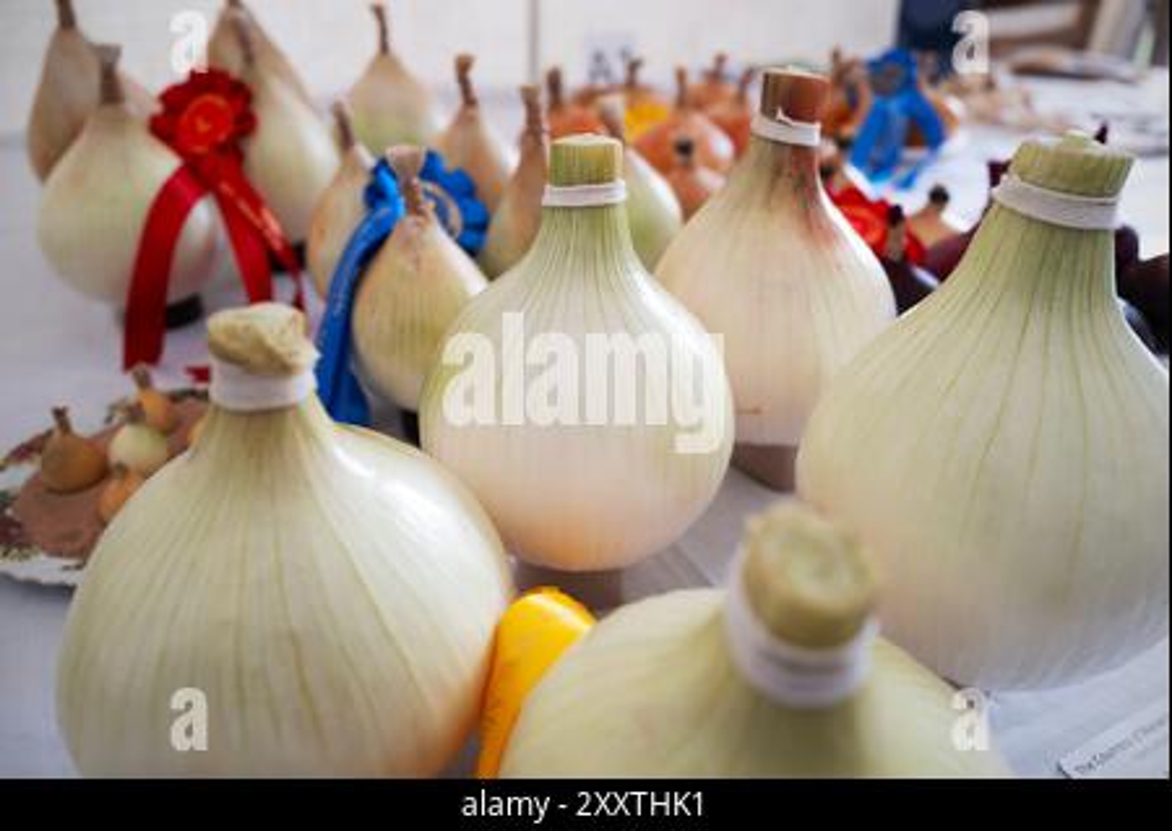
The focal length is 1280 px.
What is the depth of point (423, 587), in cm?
51.6
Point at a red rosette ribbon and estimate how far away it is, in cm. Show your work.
Location: (204, 170)
Edges: (157, 360), (227, 74)
Size in pixels = sqrt((227 - 157)^2 + (360 - 74)^2) = 294 px
Physical size ≈ 22.0 cm
Depth = focal length * physical size / size in pixels = 1280 * 22.0 / 294 = 95.8 cm
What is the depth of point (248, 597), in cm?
48.1
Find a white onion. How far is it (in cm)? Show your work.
Location: (282, 592)
Edges: (152, 774), (391, 441)
Size in pixels = sqrt((391 - 152)^2 + (774 - 441)^2) = 410 px
Physical size ≈ 15.8 cm
Depth = focal length * physical size / size in pixels = 1280 * 15.8 / 410 = 49.3 cm
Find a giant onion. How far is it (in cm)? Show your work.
Location: (746, 678)
Edges: (527, 699), (944, 683)
Size in pixels = sqrt((944 - 527)^2 + (699 - 683)^2) = 417 px
Physical size ≈ 14.2 cm
Depth = focal length * physical size / size in pixels = 1280 * 14.2 / 417 = 43.6 cm
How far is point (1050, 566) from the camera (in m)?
0.511
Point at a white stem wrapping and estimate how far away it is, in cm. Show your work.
Location: (793, 660)
Edges: (725, 623), (855, 689)
Size in pixels = sqrt((855 - 725)^2 + (689 - 623)^2) = 146 px
Physical size ≈ 4.8 cm
Depth = focal length * physical size / size in pixels = 1280 * 4.8 / 146 = 42.1 cm
